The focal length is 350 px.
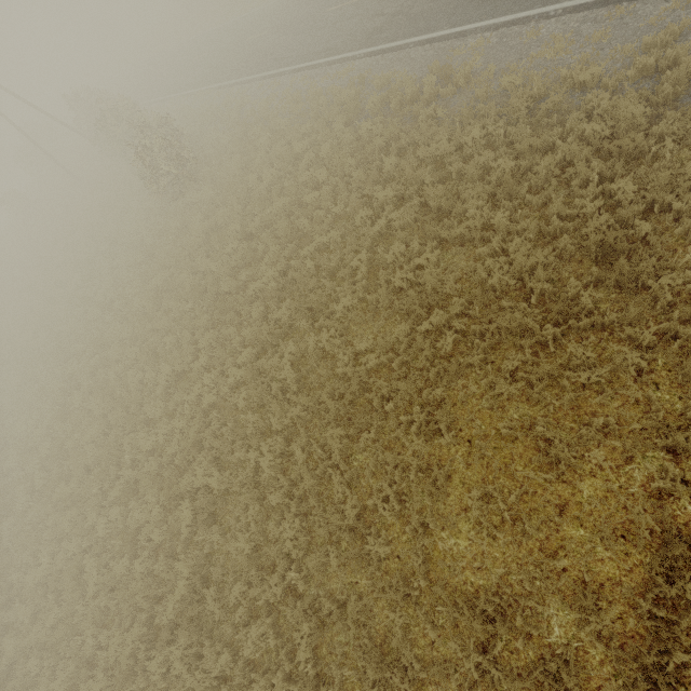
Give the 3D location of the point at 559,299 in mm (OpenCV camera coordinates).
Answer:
(4236, -907, 6828)

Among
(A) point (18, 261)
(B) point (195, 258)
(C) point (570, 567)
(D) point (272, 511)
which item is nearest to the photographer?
(C) point (570, 567)

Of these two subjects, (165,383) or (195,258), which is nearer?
(165,383)

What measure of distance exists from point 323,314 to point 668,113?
28.0ft

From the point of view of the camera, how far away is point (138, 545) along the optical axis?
29.8 feet

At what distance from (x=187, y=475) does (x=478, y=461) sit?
7.29m

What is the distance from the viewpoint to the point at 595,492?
541 centimetres

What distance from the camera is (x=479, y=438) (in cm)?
645

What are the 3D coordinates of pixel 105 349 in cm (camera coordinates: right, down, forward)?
(-1019, 16, 1466)

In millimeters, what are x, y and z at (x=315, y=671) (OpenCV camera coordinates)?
(-520, 5697, 6047)

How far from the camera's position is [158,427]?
10.9 meters

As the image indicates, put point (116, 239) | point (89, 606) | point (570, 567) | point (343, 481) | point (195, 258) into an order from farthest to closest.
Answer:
point (116, 239), point (195, 258), point (89, 606), point (343, 481), point (570, 567)

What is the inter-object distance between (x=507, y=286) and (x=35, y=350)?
23202 mm

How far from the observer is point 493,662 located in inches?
202

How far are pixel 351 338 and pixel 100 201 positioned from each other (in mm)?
25647

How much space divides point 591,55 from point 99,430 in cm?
1832

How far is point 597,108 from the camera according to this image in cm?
750

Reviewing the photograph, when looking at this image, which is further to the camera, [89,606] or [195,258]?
[195,258]

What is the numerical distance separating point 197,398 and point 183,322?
3310 millimetres

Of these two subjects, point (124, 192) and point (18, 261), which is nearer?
point (124, 192)

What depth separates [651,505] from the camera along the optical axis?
4914 mm

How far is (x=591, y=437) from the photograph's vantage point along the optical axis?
5.58 metres

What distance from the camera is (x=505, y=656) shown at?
5.15m
